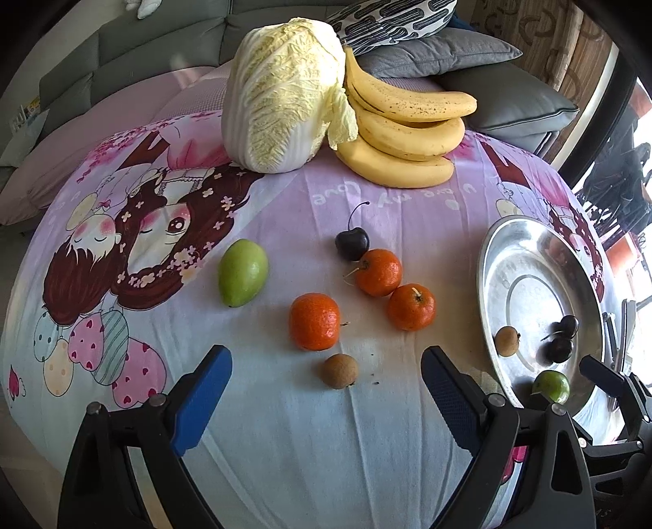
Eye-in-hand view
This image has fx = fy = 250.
(1) If the dark cherry at pixel (351, 243) stays put and the green fruit at pixel (243, 272) is nudged sideways toward it, is the green fruit at pixel (243, 272) nudged right or left?
1: left 2: right
Solution: 2: right
(2) If I put my fingers on the right side of the green fruit at pixel (243, 272), from the camera's view, are they between the green fruit at pixel (243, 272) and the dark cherry at pixel (351, 243)?
1: yes 2: no
Solution: 1: yes
